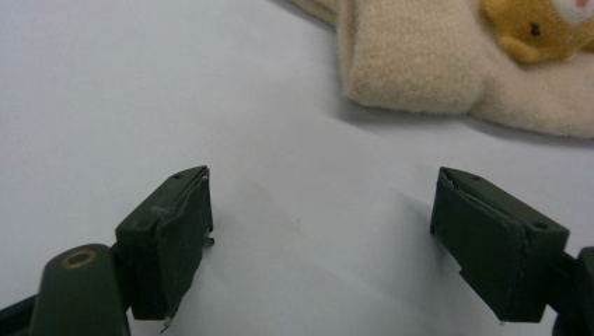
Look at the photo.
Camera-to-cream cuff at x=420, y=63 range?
Looks like 0.115 m.

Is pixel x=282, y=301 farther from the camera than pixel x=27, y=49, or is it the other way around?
It's pixel x=27, y=49.

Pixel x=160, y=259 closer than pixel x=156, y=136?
yes

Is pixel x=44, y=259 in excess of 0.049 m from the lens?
yes

